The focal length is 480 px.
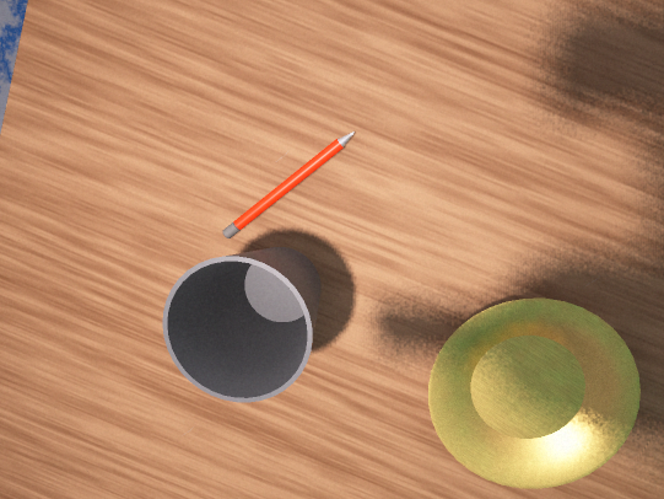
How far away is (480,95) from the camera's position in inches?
13.18

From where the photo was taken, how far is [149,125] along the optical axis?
379 mm

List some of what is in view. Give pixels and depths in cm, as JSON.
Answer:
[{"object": "pen", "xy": [286, 186], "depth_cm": 36.2}, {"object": "plate", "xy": [534, 393], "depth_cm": 36.6}, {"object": "cup", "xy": [243, 322], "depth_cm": 36.9}]

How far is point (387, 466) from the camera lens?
402 mm

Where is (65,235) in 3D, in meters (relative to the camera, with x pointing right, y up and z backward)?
(-0.216, 0.011, -0.408)

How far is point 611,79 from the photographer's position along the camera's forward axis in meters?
0.32

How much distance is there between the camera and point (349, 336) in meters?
0.39

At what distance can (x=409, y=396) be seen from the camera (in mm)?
387

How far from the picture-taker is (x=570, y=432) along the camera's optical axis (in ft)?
1.20

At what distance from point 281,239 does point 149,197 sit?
0.11 m

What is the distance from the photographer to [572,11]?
0.32 meters

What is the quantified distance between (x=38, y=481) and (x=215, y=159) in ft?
1.14

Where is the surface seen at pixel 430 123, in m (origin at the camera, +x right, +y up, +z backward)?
(0.072, 0.091, -0.344)
